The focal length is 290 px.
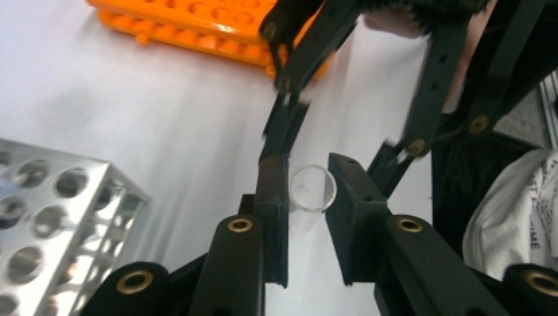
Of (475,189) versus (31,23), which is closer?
(31,23)

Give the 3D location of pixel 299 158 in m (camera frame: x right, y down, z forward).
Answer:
(0.019, 0.001, 0.268)

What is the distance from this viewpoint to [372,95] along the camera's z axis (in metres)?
0.302

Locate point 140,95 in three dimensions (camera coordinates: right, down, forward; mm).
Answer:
(-134, -61, 283)

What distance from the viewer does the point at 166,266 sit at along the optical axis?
0.732 feet

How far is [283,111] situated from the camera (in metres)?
0.135

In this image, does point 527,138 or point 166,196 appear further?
point 527,138

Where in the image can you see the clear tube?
[312,191]

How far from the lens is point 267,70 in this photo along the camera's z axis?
0.287 metres

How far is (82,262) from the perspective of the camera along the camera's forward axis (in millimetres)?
180

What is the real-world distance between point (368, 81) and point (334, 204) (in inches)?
9.71

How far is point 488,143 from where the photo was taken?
0.409 m

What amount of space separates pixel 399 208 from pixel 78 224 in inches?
9.31

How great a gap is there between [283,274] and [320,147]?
7.87 inches

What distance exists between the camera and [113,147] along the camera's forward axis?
10.21 inches

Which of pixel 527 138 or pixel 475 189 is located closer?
pixel 475 189

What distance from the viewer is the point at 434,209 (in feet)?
1.272

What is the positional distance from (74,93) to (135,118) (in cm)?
6.6
